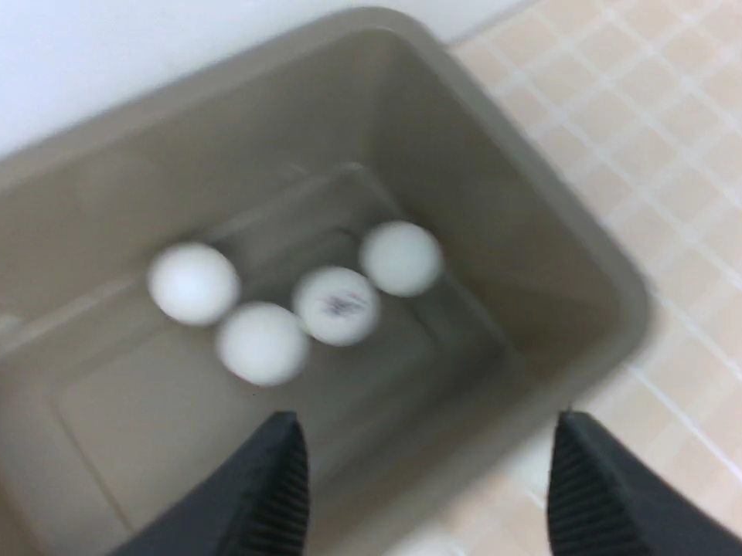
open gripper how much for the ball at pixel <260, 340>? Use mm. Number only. 43
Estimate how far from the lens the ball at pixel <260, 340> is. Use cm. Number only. 32.8
